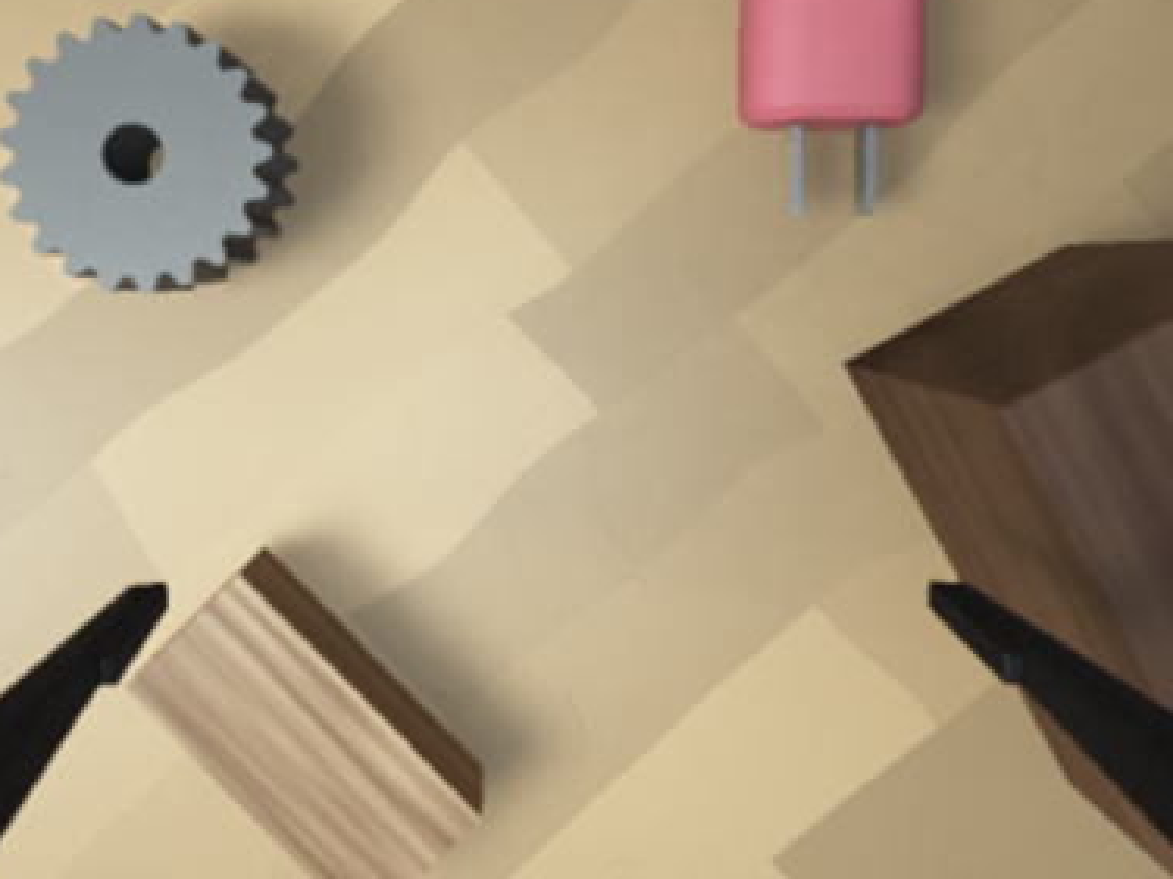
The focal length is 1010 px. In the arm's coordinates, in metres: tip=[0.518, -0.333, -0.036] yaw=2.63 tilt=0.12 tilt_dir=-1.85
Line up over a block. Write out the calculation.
Block: at (314, 736)
Where the gripper would land: (535, 506)
Offset right in the image ≈ -0.039 m
Offset up in the image ≈ -0.037 m
Image right, in the arm's axes = (cos(yaw), sin(yaw)) = (cos(2.63), sin(2.63)) = (-0.872, 0.490)
Image up, in the arm's axes = (-sin(yaw), cos(yaw)) = (-0.490, -0.872)
Move = offset right * image right + offset up * image up = -0.039 * (-0.872, 0.490) + (-0.037) * (-0.490, -0.872) = (0.052, 0.013) m
Target = tip + move = (0.518, -0.333) + (0.052, 0.013) = (0.570, -0.320) m
Distance to move = sqrt(0.052^2 + 0.013^2) = 0.054 m
Already lined up (within 0.02 m)? 0.054 >= 0.02, so no
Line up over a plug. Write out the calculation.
Plug: at (833, 48)
Where the gripper would land: (535, 506)
Offset right in the image ≈ 0.048 m
Offset up in the image ≈ 0.081 m
Image right, in the arm's axes = (cos(yaw), sin(yaw)) = (cos(2.63), sin(2.63)) = (-0.872, 0.490)
Image up, in the arm's axes = (-sin(yaw), cos(yaw)) = (-0.490, -0.872)
Move = offset right * image right + offset up * image up = 0.048 * (-0.872, 0.490) + 0.081 * (-0.490, -0.872) = (-0.082, -0.047) m
Target = tip + move = (0.518, -0.333) + (-0.082, -0.047) = (0.436, -0.380) m
Distance to move = sqrt((-0.082)^2 + (-0.047)^2) = 0.095 m
Already lined up (within 0.02 m)? 0.095 >= 0.02, so no
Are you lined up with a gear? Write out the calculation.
Gear: at (111, 148)
Where the gripper would land: (535, 506)
Offset right in the image ≈ -0.073 m
Offset up in the image ≈ 0.065 m
Image right, in the arm's axes = (cos(yaw), sin(yaw)) = (cos(2.63), sin(2.63)) = (-0.872, 0.490)
Image up, in the arm's axes = (-sin(yaw), cos(yaw)) = (-0.490, -0.872)
Move = offset right * image right + offset up * image up = -0.073 * (-0.872, 0.490) + 0.065 * (-0.490, -0.872) = (0.032, -0.092) m
Target = tip + move = (0.518, -0.333) + (0.032, -0.092) = (0.550, -0.425) m
Distance to move = sqrt(0.032^2 + (-0.092)^2) = 0.097 m
Lined up (within 0.02 m)? 0.097 >= 0.02, so no
